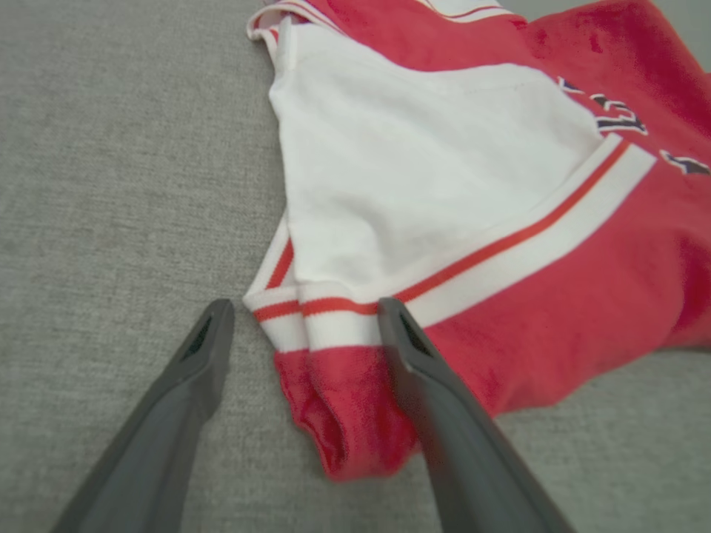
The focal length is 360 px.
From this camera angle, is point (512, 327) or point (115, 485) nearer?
point (115, 485)

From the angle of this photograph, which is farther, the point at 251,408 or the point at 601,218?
the point at 601,218

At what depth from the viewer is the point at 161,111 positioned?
4.86 inches

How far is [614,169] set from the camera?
0.15m

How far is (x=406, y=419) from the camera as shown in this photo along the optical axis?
0.09 m

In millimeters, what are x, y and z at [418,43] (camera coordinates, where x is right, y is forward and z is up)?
(31, 190, 112)

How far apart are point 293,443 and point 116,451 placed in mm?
39

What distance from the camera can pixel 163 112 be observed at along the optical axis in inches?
4.86

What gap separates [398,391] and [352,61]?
0.13m

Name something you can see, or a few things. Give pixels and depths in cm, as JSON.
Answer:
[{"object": "garment", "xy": [582, 297], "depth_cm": 11.7}]

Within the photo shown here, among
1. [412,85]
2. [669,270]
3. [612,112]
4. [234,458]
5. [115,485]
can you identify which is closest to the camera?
[115,485]

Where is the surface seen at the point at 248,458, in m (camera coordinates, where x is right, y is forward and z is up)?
(-0.024, 0.079, -0.044)

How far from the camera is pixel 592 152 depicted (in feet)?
0.49

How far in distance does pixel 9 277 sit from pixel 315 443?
0.284ft

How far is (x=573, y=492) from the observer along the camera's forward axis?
101 millimetres

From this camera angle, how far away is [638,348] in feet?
0.39

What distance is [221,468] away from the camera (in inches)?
2.99

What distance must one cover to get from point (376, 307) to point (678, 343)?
4.24 inches
